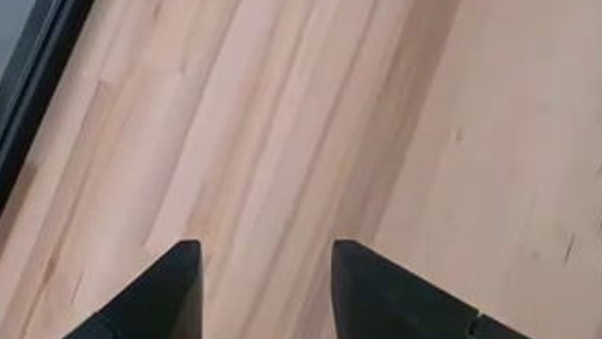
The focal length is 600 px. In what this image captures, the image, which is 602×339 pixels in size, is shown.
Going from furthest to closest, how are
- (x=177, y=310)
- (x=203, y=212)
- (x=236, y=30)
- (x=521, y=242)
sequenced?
(x=236, y=30) → (x=203, y=212) → (x=521, y=242) → (x=177, y=310)

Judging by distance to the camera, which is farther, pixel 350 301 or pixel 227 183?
pixel 227 183

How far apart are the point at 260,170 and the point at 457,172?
117mm

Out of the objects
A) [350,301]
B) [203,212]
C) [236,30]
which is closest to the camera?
[350,301]

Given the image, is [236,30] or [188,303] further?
[236,30]

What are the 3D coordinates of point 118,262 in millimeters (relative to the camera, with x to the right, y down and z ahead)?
(-123, 63, 389)

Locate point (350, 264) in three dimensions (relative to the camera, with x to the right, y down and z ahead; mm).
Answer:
(7, 15, 97)

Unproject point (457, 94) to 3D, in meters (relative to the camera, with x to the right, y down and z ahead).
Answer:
(0.087, -0.043, 0.356)

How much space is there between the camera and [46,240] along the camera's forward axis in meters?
0.41

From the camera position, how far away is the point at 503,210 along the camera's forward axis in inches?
13.00

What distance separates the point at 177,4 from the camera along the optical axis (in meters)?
0.44

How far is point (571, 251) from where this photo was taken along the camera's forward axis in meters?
0.32

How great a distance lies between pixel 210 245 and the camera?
1.226 feet

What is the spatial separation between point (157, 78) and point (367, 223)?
187 mm

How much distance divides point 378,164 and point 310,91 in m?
0.07

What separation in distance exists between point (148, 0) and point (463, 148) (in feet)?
0.85

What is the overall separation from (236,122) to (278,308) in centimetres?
12.4

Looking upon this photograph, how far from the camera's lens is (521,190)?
1.084ft

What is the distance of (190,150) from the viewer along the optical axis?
0.40 m

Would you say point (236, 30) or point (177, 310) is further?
point (236, 30)

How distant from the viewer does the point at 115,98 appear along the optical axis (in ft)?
1.41

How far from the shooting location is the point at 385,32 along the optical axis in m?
0.38

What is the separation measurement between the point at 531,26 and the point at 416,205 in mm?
120
